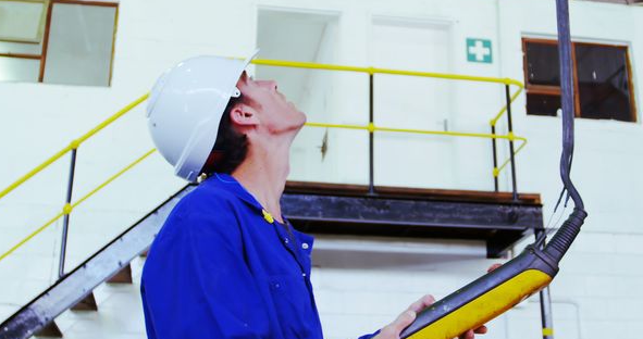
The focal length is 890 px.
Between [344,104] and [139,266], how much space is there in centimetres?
283

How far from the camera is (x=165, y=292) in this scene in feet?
5.80

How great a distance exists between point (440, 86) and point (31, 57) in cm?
435

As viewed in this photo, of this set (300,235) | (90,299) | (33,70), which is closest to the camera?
(300,235)

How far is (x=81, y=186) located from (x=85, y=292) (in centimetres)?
201

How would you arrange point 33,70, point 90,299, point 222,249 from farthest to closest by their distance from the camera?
point 33,70 → point 90,299 → point 222,249

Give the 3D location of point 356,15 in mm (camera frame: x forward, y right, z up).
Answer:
(9941, 391, 1727)

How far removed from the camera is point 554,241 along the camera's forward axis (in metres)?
2.11

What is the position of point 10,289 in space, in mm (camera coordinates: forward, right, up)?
(8496, -2847, -1097)

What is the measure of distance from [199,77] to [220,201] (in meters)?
0.43

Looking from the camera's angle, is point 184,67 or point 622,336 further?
point 622,336

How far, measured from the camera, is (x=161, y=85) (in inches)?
90.9

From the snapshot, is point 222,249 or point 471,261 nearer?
point 222,249

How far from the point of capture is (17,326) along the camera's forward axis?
22.4 feet

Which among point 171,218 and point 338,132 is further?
point 338,132

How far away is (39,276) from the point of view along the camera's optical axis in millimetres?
8576

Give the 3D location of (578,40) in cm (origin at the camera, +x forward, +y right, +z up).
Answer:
(1033, 304, 152)

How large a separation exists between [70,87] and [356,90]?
2929mm

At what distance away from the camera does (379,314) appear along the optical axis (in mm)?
8678

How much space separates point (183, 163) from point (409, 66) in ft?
26.2

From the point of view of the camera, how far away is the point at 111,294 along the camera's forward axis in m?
8.40

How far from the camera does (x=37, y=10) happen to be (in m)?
9.55

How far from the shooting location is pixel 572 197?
248 cm
